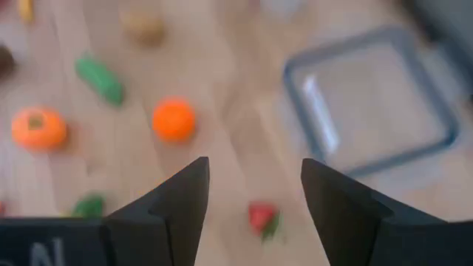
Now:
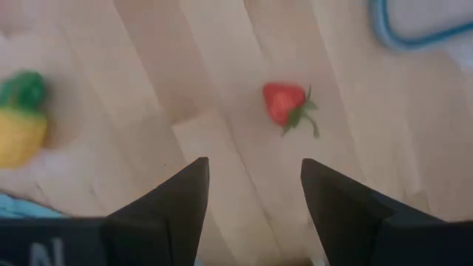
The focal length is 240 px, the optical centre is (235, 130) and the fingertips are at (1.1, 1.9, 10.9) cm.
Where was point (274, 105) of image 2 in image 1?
[254, 219]
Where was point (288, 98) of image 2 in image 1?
[262, 217]
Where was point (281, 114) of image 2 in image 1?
[258, 227]
